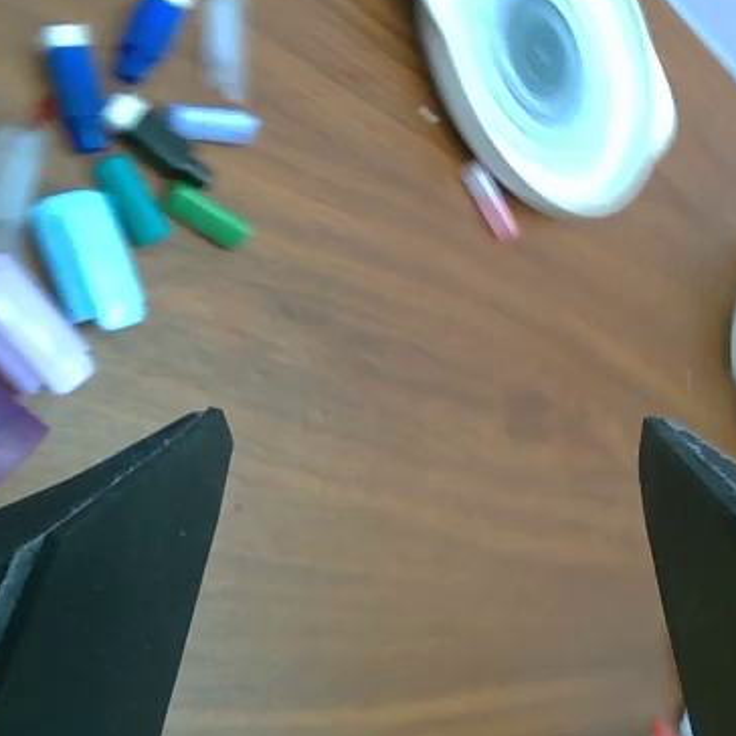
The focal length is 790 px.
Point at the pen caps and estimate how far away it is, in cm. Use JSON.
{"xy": [87, 259], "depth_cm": 24.1}
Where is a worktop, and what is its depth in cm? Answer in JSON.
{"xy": [421, 332], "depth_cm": 36.3}
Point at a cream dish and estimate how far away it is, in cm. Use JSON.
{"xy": [621, 132], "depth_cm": 47.5}
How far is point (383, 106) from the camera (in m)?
0.361
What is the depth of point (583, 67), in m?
0.462
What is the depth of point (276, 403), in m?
0.303
